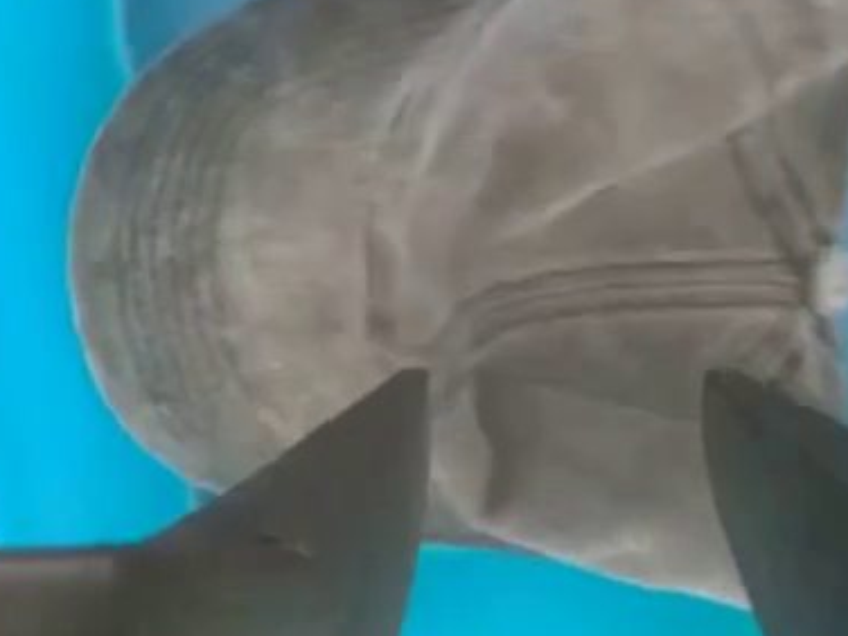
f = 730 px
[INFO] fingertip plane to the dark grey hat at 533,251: 0.02 metres
